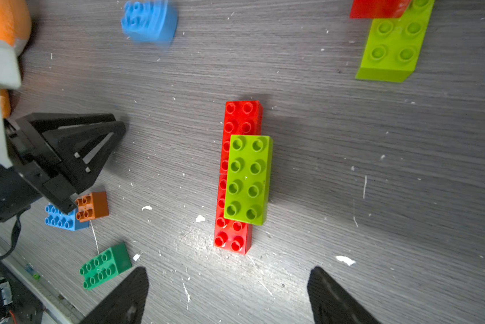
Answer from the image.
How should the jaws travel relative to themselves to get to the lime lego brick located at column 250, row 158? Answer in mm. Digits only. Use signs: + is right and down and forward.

(13, -25, 74)

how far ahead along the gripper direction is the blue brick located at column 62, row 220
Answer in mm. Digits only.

145

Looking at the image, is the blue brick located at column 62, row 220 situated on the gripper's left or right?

left

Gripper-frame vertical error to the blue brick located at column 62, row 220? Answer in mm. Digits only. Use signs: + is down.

98

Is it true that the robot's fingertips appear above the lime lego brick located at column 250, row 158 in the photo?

No

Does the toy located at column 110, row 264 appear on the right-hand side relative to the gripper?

No

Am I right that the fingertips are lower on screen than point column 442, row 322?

No

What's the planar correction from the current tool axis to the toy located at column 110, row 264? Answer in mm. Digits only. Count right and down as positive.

(-149, 118)

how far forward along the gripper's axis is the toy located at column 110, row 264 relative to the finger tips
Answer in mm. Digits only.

97

